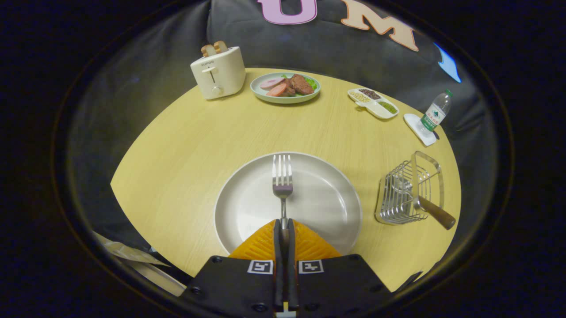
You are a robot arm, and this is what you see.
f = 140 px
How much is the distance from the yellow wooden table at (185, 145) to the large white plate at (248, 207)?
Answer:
About 242 millimeters
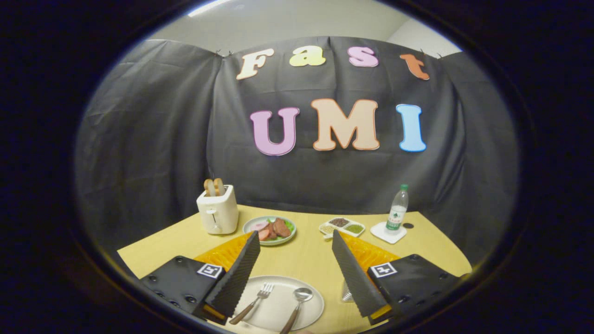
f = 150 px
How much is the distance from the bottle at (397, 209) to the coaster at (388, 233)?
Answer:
About 126 millimeters
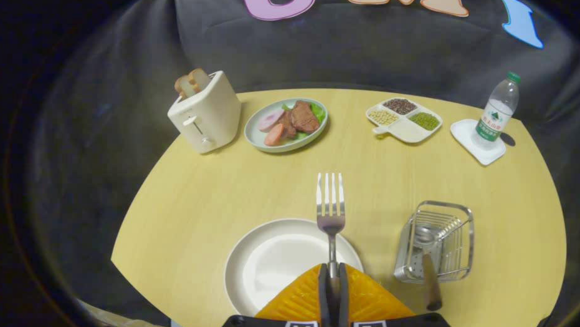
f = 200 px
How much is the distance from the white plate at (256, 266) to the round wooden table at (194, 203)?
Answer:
About 237 millimeters
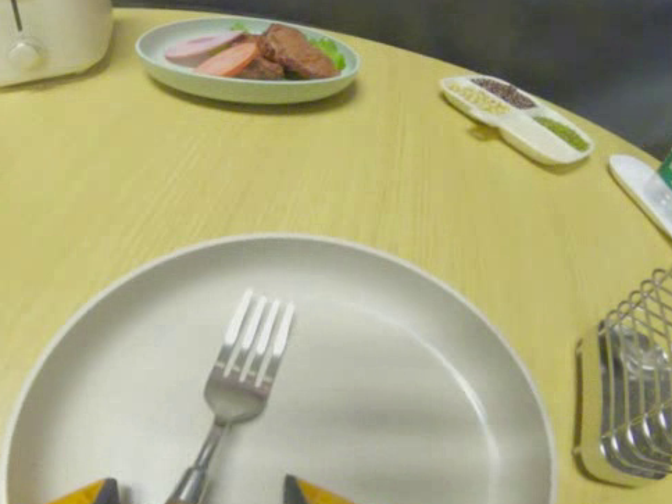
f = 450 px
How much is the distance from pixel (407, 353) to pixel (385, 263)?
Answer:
About 49 millimeters
